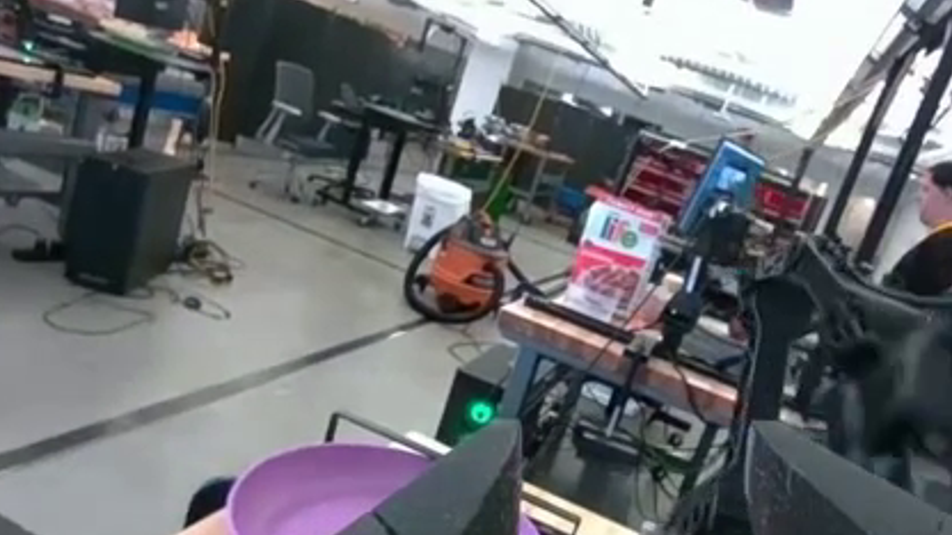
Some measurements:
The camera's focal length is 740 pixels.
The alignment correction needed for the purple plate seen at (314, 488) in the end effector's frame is 185 mm to the left and 213 mm down.
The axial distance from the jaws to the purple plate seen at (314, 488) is 327 mm.
